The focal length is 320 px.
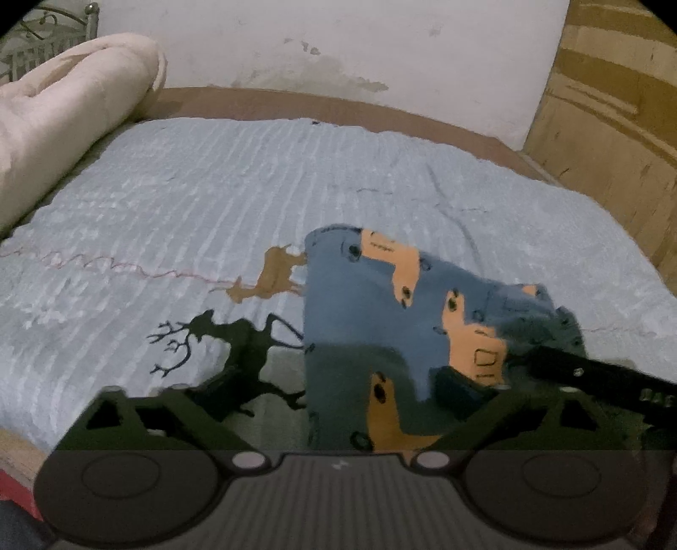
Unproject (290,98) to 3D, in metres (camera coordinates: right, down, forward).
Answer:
(-0.199, -0.740, 1.021)

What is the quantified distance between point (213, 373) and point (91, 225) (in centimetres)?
24.6

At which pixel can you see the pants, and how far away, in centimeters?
(381, 322), 16.3 centimeters

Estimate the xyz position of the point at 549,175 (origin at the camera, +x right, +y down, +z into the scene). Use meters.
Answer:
(0.860, -0.488, 1.034)

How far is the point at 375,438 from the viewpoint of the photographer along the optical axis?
0.117m

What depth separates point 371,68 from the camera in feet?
3.648

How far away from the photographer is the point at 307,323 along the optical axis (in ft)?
0.503

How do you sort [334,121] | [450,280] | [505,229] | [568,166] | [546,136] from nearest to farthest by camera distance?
1. [450,280]
2. [505,229]
3. [334,121]
4. [568,166]
5. [546,136]

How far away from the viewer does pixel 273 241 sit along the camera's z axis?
0.263 meters

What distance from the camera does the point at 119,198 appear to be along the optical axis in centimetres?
29.0

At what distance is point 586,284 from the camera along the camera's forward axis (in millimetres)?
321

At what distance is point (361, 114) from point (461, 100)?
58.6 cm

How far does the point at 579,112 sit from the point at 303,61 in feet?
3.961

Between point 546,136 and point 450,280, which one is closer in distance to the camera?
point 450,280

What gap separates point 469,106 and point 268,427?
1553mm

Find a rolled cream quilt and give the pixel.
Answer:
[62,122]

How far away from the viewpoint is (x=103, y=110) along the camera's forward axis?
357mm

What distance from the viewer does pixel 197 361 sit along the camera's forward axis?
157 millimetres

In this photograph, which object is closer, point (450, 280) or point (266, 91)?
point (450, 280)

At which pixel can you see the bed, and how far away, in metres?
(212, 202), 0.302 metres
